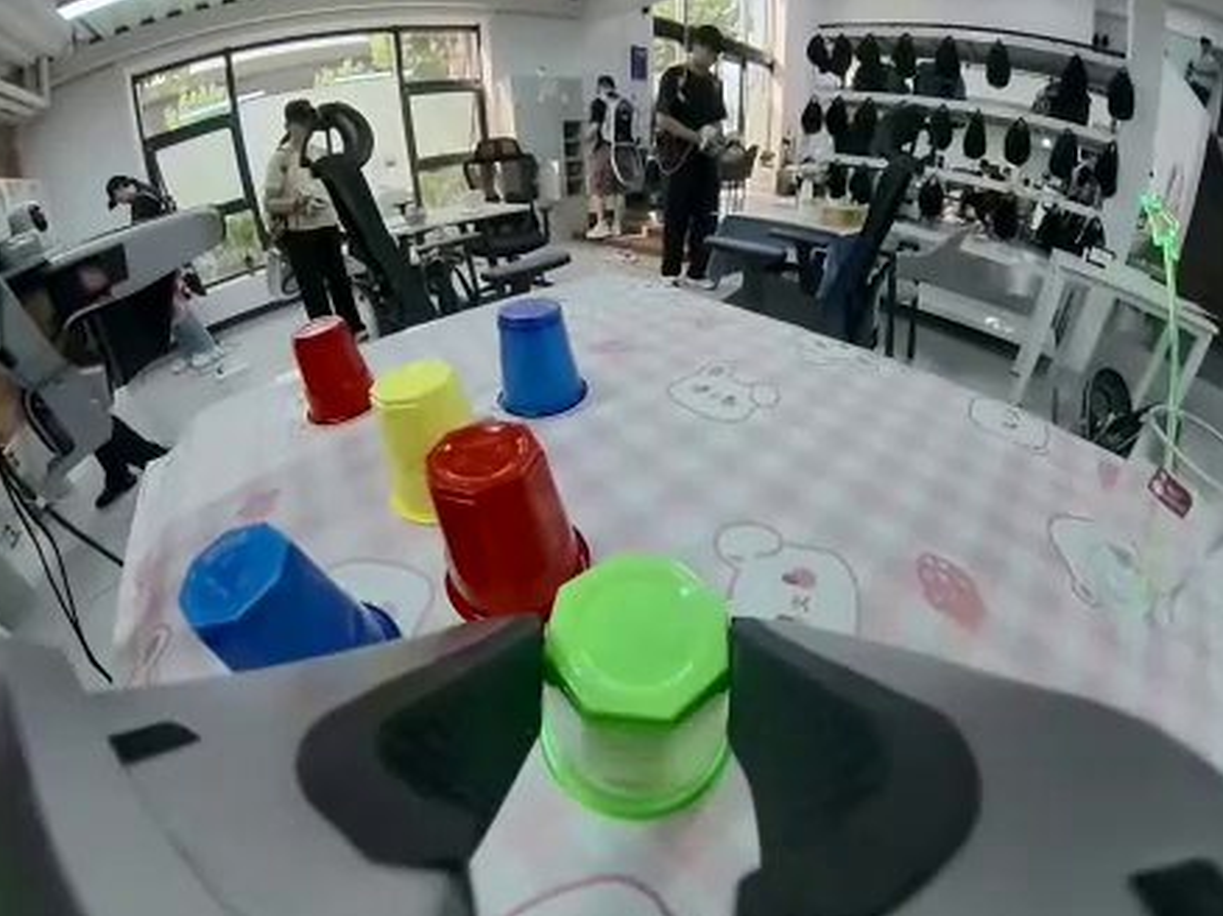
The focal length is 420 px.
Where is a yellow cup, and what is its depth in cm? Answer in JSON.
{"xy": [417, 400], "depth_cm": 20.1}
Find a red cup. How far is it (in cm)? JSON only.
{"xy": [517, 545], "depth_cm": 16.0}
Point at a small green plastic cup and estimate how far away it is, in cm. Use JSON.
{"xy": [635, 724], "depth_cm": 7.7}
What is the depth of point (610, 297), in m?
0.550
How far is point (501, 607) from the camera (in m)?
0.171
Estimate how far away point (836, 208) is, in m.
1.904
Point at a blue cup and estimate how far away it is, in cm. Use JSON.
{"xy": [543, 381], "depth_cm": 30.6}
